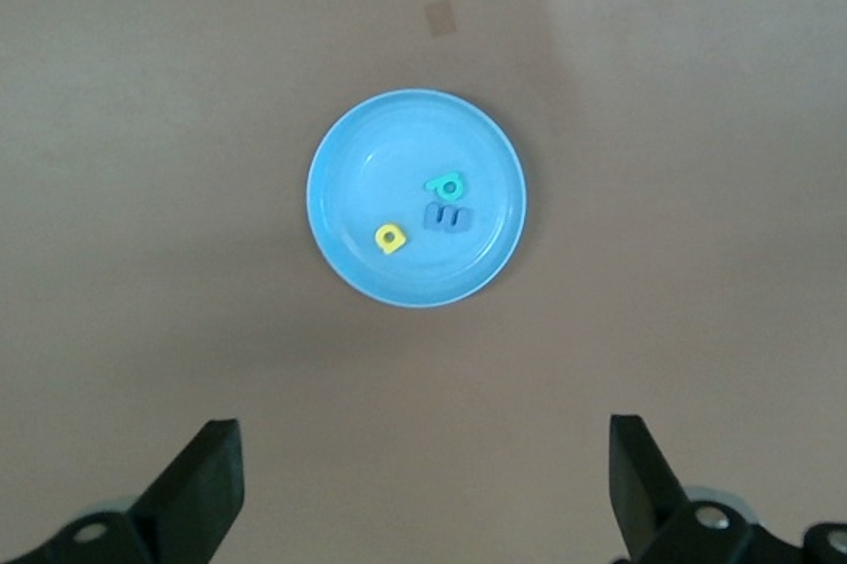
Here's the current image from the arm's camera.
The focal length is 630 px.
### Would the tool's pointing direction hit within 2.8 centimetres of the blue plate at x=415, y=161?
[1] No
[2] Yes
[1]

